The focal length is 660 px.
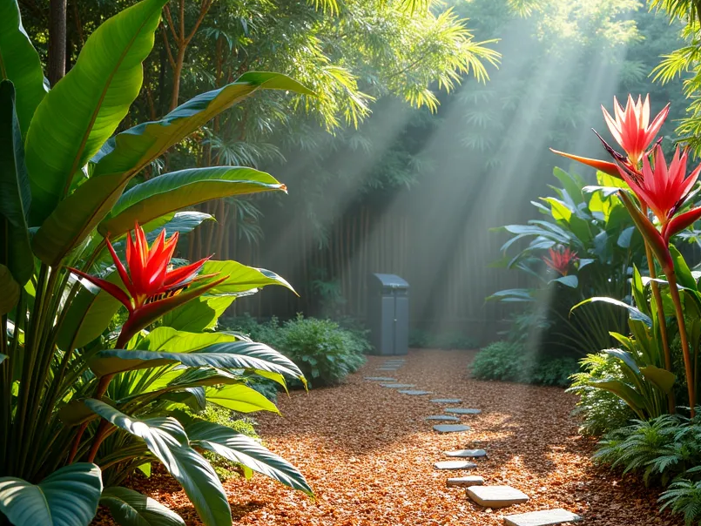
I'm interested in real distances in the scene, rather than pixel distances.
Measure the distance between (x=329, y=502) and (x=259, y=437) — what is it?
98 centimetres

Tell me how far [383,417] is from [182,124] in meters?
2.84

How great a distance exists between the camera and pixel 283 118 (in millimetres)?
5263

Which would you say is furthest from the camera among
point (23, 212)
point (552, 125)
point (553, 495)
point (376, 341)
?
point (552, 125)

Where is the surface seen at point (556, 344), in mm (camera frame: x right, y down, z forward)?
(1708, 676, 5368)

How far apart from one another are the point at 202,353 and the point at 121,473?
714 mm

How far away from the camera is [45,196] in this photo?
1.58m

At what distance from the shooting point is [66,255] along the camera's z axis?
151cm

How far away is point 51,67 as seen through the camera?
92.8 inches

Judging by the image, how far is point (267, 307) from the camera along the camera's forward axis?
8270mm

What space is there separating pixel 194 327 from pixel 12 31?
0.90 metres

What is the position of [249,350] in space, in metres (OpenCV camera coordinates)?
(-0.23, 0.20, 1.49)

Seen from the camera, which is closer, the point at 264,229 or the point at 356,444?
the point at 356,444

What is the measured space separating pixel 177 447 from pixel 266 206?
682cm

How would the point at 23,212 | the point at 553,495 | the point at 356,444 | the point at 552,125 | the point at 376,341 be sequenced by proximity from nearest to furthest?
the point at 23,212 < the point at 553,495 < the point at 356,444 < the point at 376,341 < the point at 552,125

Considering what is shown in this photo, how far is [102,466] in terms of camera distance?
1.63 m

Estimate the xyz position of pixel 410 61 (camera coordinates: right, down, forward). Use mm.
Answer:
(544, -1818, 5942)

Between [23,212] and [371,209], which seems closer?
[23,212]

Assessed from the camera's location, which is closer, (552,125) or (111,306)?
(111,306)

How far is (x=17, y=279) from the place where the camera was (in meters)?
1.47

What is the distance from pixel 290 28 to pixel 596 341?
320 centimetres

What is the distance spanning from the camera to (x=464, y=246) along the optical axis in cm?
972

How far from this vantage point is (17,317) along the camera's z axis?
1.58m
